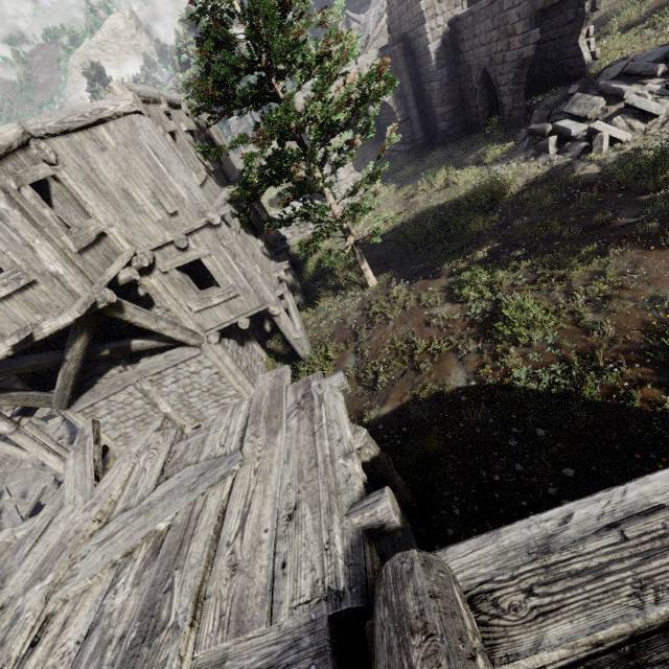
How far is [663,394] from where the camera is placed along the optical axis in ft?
17.3

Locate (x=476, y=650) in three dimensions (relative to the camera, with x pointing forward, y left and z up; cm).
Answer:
(126, -53, -119)

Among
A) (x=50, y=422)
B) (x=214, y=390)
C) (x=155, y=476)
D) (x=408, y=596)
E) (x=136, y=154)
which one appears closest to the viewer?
(x=408, y=596)

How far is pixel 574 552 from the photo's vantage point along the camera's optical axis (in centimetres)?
160

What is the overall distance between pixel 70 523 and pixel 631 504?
4.82m

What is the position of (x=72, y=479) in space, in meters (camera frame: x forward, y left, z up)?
(4.30, 3.37, -1.86)

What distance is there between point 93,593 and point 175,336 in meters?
6.73

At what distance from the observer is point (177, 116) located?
9.75 meters

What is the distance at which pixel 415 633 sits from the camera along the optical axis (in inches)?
51.3

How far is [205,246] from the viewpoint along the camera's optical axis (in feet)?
27.9

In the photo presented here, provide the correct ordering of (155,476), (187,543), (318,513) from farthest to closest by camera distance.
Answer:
(155,476) → (187,543) → (318,513)

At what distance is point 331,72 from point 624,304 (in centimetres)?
783

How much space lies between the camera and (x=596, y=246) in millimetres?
7895

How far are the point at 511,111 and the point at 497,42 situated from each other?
2.73m

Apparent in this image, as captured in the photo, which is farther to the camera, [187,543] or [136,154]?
[136,154]

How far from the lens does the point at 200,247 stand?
8.49m

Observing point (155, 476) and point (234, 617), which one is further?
point (155, 476)

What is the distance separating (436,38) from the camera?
17.0 m

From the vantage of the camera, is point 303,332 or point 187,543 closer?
point 187,543

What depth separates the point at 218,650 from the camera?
192 cm

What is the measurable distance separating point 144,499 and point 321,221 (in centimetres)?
1062

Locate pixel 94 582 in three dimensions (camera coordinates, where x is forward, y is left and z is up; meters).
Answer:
(2.77, 1.99, -2.06)

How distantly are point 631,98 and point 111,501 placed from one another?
1609cm
